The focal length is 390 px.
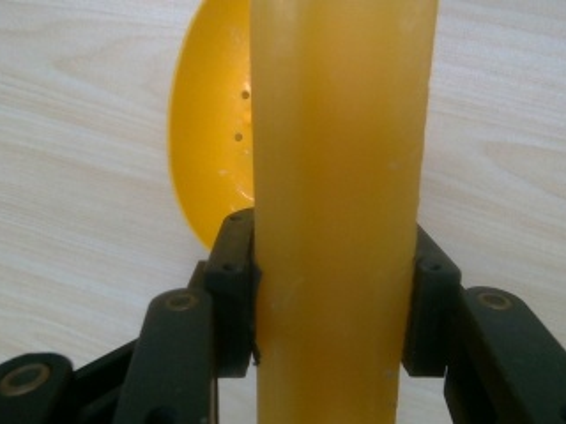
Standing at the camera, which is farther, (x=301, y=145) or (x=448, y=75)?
(x=448, y=75)

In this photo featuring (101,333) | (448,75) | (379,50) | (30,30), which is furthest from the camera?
(101,333)

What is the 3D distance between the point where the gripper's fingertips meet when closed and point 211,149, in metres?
0.093

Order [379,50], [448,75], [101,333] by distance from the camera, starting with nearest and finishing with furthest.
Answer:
[379,50] → [448,75] → [101,333]

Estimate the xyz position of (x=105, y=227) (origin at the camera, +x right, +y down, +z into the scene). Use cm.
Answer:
(-11.0, 0.9, 23.6)

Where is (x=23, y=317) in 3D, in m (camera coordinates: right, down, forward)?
(-0.174, 0.071, 0.255)

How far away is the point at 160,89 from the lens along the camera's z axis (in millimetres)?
217

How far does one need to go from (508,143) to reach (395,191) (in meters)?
0.163

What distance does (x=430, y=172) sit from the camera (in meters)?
0.206

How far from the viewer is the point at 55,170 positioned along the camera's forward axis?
23.4cm

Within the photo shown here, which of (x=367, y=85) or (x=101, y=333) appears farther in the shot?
(x=101, y=333)

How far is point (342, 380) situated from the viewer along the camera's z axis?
0.256 ft

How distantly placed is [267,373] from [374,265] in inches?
1.34

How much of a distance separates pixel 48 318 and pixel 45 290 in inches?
0.78

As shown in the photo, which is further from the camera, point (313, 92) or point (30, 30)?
point (30, 30)

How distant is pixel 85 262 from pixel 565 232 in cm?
27.8

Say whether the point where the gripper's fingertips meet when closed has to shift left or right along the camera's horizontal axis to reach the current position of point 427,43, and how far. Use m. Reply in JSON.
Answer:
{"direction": "right", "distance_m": 0.017}

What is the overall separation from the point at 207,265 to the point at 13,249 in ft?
0.771

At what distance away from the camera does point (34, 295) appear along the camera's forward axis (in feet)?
0.825

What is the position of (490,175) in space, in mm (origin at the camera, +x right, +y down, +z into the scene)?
(110, -19, 203)

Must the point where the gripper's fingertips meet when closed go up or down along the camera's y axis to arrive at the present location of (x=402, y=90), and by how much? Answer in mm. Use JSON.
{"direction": "up", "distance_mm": 27}

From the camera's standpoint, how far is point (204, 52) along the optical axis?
16.6 centimetres

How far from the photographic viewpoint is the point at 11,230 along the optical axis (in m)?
0.246

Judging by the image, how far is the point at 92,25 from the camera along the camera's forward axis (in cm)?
21.6

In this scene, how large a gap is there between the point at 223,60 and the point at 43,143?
135mm

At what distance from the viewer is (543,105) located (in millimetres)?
193

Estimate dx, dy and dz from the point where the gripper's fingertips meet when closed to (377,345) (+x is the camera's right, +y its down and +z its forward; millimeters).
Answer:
(11, 20, -35)
